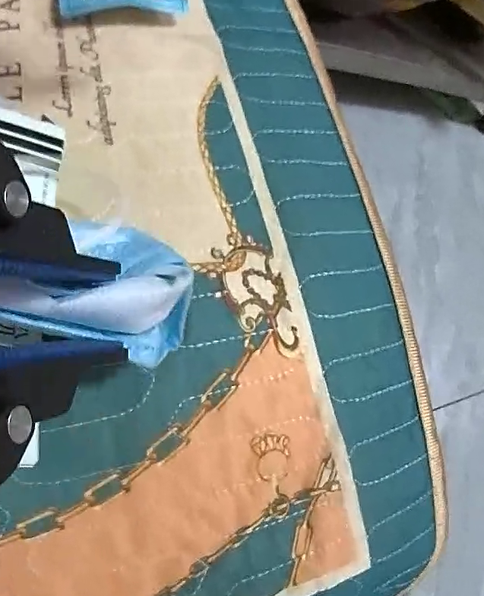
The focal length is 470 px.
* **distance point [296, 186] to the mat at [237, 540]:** 15.9 cm
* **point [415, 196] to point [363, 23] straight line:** 23.8 cm
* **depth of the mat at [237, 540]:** 16.3 cm
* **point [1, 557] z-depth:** 13.1 cm
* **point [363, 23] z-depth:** 47.6 cm
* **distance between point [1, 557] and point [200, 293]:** 12.9 cm
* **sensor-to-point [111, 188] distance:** 18.7 cm
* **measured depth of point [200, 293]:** 18.8 cm
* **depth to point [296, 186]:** 21.8 cm
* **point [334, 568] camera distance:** 17.0 cm
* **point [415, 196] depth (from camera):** 58.9 cm
